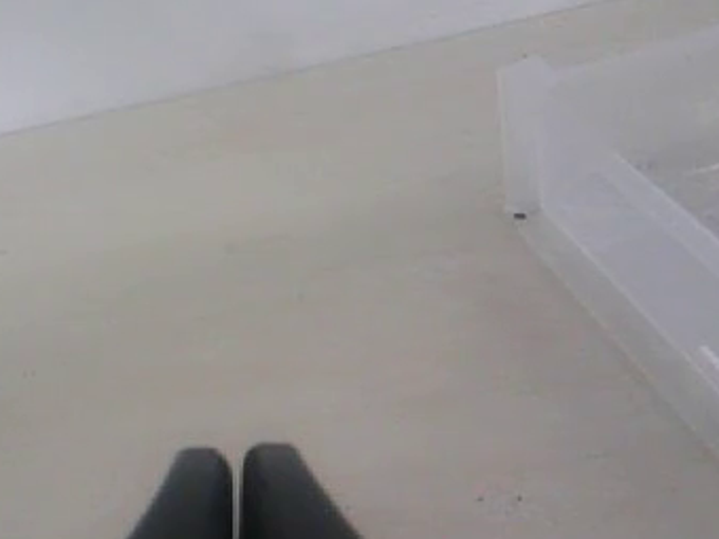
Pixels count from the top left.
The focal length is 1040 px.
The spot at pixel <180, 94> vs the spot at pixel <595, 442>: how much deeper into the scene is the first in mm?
Just about 269 mm.
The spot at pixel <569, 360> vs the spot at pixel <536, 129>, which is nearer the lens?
It's the spot at pixel <569, 360>.
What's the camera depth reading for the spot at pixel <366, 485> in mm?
It's about 334 mm away.
